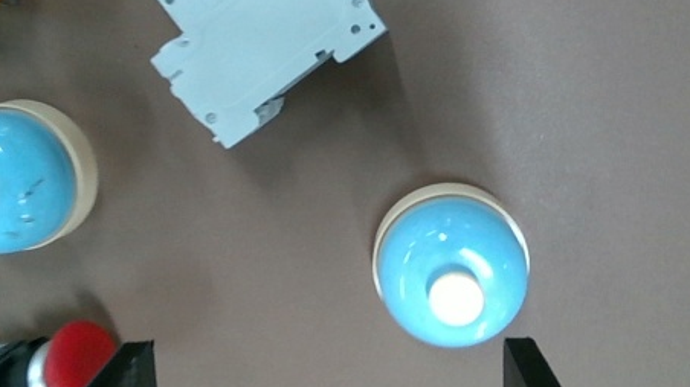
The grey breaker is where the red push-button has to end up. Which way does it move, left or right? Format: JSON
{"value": "right"}
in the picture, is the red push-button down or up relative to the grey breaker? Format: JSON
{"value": "down"}
